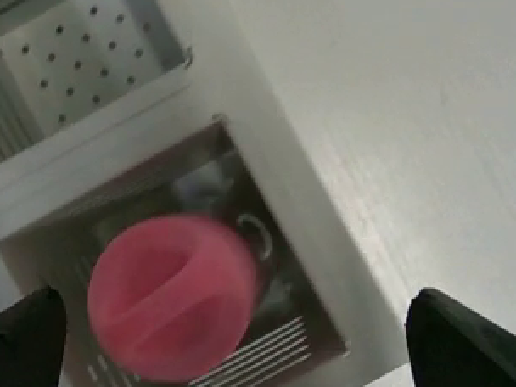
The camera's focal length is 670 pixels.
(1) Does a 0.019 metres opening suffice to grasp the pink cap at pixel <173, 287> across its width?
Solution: no
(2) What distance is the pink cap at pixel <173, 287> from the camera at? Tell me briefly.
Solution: The z-distance from the camera to the pink cap at pixel <173, 287> is 16.1 centimetres.
